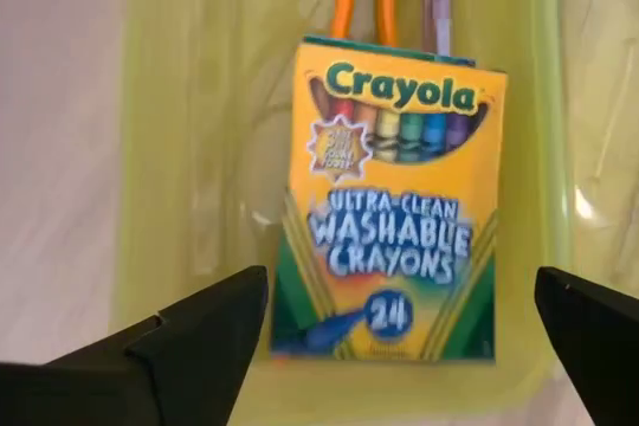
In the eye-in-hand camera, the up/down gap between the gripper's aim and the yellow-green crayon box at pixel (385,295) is 11 millimeters down.
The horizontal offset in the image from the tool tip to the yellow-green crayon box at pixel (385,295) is 5 millimeters left.
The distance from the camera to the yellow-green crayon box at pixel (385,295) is 121 millimeters.
